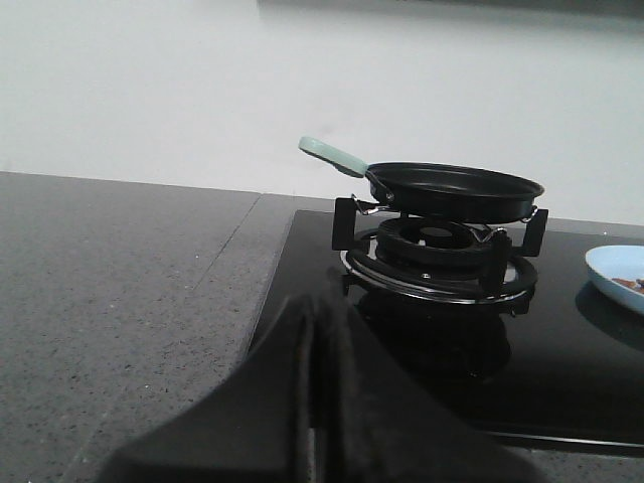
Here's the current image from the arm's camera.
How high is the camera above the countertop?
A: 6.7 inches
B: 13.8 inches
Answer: A
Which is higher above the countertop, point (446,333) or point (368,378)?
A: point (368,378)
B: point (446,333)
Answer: A
